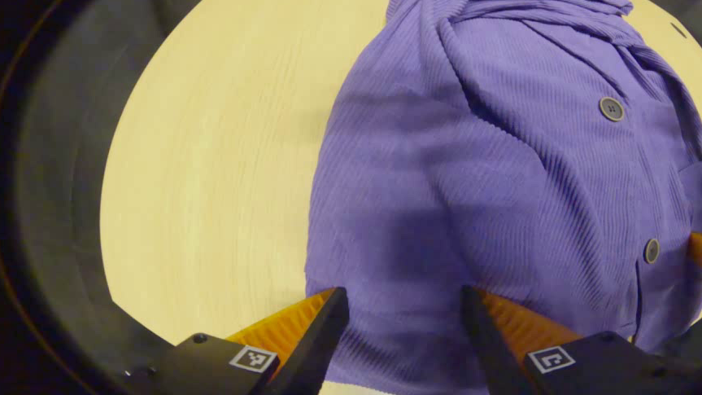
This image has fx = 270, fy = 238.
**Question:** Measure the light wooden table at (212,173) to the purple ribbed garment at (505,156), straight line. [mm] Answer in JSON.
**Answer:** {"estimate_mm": 225}

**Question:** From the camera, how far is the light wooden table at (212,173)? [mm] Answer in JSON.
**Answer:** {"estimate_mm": 206}

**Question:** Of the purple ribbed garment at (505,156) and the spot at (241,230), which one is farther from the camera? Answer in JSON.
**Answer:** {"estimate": "spot at (241,230)"}

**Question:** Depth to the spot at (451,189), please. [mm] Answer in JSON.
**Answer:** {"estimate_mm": 138}

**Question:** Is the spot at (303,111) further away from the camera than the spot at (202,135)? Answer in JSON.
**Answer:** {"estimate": false}

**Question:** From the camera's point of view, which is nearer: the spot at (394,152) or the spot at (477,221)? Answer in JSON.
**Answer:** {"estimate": "spot at (477,221)"}

